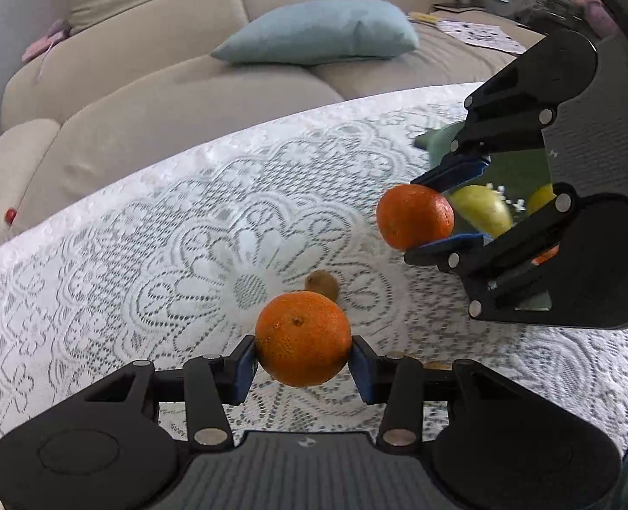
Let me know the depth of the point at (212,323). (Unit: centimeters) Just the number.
24.9
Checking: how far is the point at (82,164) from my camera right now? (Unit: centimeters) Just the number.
47.0
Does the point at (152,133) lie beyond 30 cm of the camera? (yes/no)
yes
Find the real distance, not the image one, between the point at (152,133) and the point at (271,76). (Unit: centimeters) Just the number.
26.6
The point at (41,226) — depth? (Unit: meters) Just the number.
0.376
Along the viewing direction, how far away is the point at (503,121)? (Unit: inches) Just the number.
4.8
